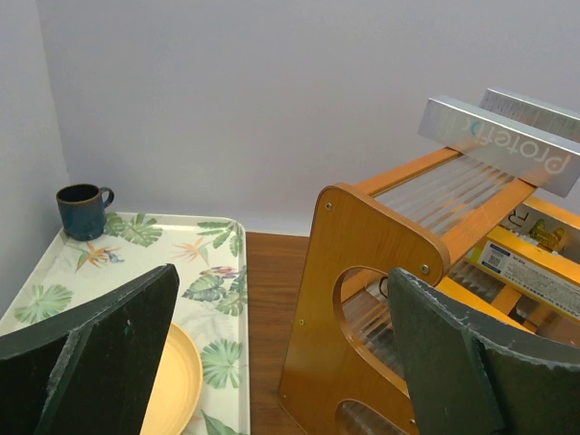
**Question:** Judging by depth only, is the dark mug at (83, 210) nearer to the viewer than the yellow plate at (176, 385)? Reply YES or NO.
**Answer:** NO

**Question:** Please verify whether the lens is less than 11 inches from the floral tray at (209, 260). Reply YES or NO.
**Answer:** NO

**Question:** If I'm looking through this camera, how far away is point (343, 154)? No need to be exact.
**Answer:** 27 inches

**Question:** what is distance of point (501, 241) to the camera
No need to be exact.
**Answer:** 17 inches

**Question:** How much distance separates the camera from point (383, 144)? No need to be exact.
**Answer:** 27 inches

